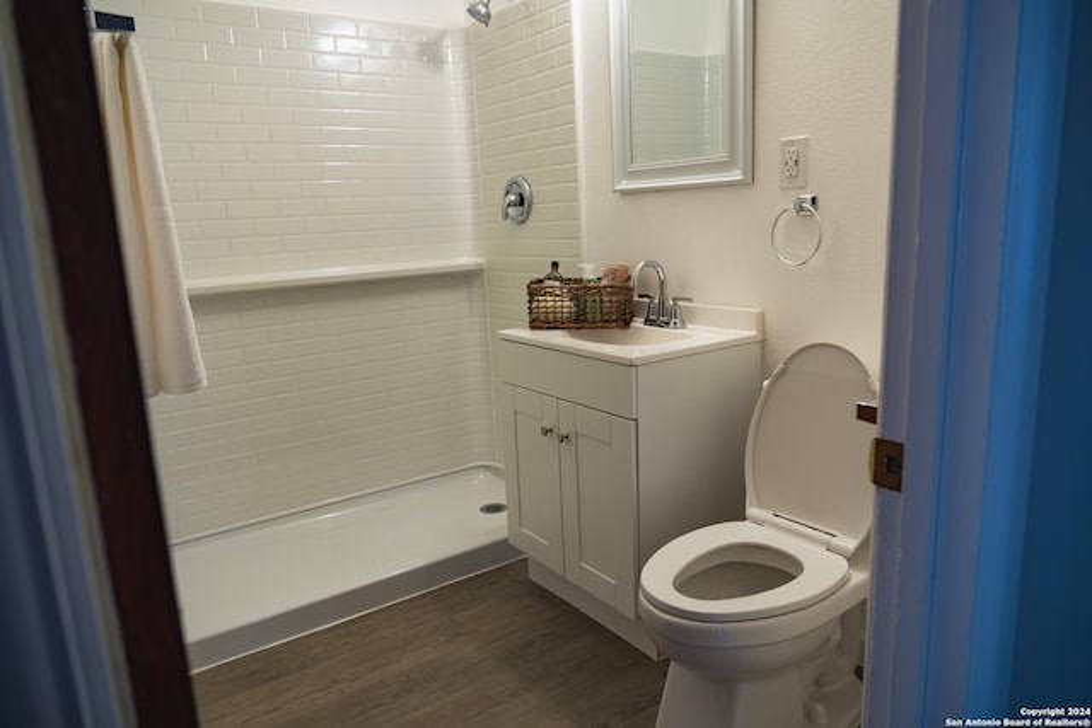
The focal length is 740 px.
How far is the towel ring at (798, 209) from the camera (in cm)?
188.9
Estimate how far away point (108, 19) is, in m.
1.62
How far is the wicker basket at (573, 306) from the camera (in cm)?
231.1
